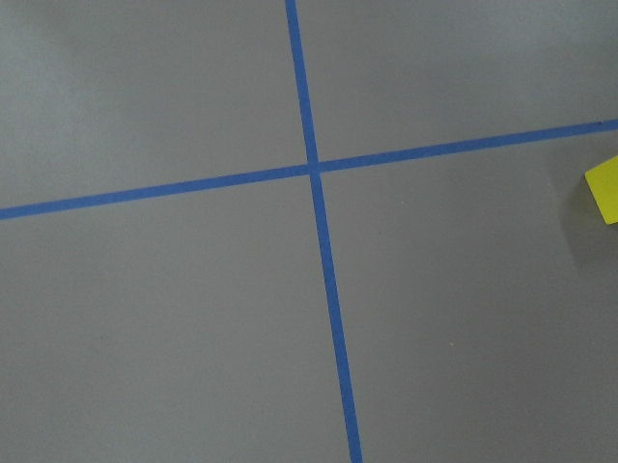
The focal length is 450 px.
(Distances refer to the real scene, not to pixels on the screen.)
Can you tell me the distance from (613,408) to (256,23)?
47.4 centimetres

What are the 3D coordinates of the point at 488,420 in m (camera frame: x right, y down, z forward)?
(0.152, 0.159, 0.381)

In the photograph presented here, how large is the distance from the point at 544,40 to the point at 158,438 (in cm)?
50.7

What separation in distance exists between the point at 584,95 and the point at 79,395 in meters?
0.53

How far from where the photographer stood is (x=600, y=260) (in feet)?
1.30

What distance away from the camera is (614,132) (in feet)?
1.35

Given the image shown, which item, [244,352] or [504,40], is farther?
[504,40]

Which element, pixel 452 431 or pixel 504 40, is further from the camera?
pixel 504 40

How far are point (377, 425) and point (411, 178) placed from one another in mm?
219

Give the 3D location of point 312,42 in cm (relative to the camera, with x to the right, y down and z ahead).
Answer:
(0.3, -18.3, 43.1)

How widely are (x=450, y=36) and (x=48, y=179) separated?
40.3cm

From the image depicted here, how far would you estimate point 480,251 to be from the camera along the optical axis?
0.40 metres

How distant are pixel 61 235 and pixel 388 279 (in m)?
0.30

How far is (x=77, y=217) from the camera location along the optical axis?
41.0 cm

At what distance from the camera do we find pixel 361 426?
38.3cm

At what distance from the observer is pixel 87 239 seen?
0.41 m

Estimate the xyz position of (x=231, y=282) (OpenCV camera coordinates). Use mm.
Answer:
(-69, 44, 400)

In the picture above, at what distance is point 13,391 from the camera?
1.283 feet

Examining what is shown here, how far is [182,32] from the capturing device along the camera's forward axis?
0.43 meters

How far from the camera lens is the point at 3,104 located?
0.43 meters
